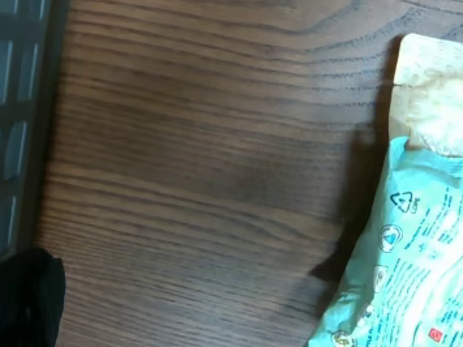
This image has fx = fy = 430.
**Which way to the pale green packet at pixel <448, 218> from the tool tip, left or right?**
I'd say right.

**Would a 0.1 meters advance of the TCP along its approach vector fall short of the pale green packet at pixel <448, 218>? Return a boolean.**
false

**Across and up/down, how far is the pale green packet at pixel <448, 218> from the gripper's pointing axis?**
Move 0.081 meters right and 0.044 meters down.

